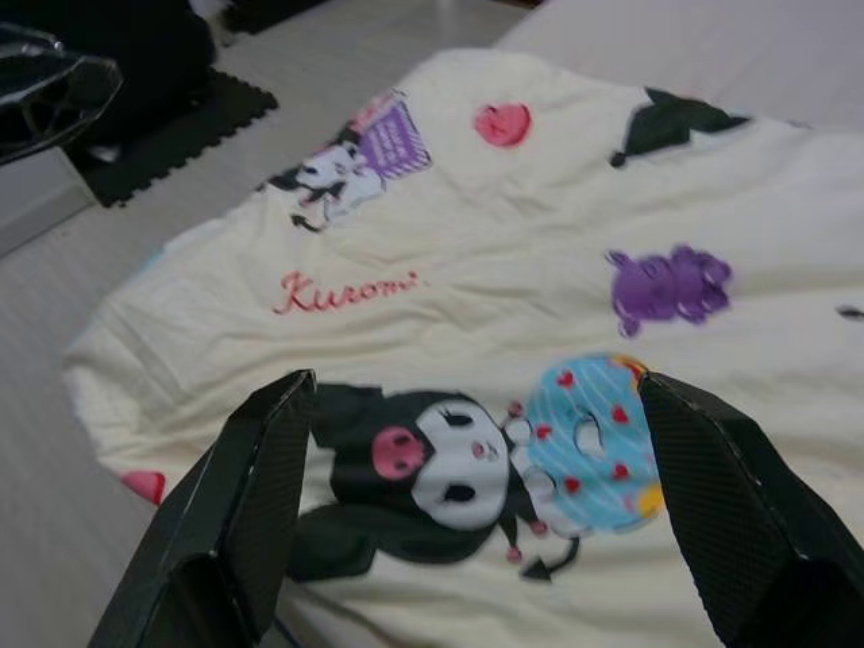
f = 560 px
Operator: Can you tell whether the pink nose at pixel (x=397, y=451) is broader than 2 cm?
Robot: yep
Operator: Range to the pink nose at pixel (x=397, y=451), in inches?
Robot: 16.4 in, roughly.
